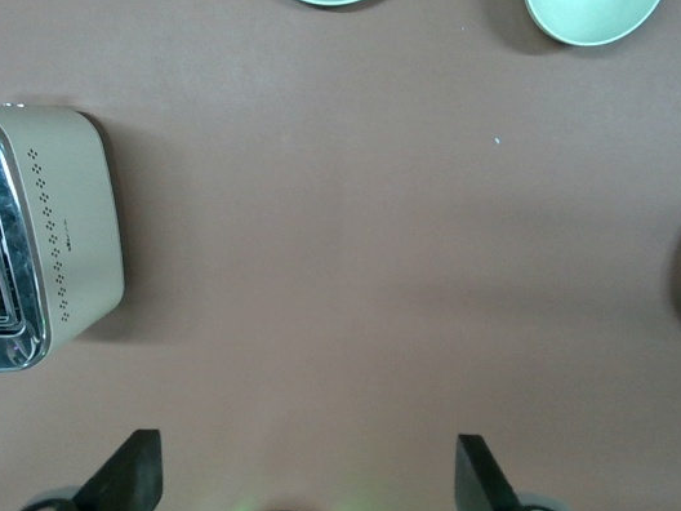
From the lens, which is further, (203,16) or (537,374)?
(537,374)

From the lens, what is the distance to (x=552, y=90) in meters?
0.55

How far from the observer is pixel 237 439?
2.224 ft

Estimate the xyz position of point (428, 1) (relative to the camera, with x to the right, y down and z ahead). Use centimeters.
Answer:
(9.4, -26.9, 53.8)

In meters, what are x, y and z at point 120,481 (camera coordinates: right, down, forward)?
(-0.056, 0.057, 0.123)

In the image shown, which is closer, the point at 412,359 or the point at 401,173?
the point at 401,173

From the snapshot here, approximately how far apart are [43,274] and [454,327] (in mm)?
456

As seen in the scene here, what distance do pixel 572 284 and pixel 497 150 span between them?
0.19 m

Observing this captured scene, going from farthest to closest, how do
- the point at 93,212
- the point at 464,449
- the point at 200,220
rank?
the point at 200,220 → the point at 93,212 → the point at 464,449

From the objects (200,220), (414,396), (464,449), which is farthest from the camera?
(414,396)

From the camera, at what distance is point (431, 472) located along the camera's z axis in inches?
26.54

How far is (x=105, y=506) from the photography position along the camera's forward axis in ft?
0.38

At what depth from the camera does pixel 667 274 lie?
0.59 meters

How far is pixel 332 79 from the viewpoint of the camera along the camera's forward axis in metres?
0.56

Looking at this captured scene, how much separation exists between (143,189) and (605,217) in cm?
54.6

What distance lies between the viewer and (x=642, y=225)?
1.904ft

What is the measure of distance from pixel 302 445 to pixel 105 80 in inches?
20.40

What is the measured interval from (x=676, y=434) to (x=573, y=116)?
436mm

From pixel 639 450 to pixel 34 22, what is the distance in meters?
0.91

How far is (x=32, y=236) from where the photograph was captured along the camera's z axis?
45.5 centimetres

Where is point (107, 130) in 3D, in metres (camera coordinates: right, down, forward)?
(-0.273, -0.145, 0.587)

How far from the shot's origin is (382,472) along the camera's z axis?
0.68m

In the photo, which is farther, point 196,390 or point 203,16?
point 196,390
